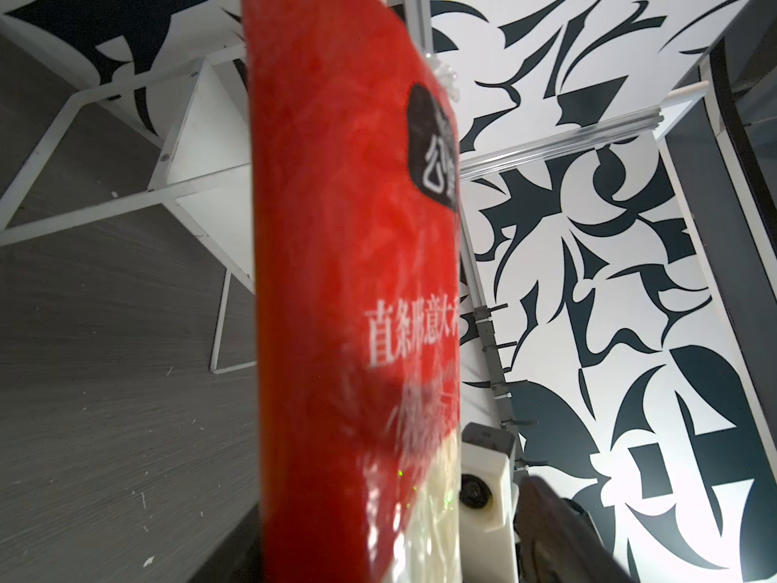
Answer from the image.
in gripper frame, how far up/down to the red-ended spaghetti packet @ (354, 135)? up 3.3 inches
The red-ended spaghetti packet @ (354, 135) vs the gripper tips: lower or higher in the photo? higher
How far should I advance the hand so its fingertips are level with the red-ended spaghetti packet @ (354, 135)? 0.2 inches
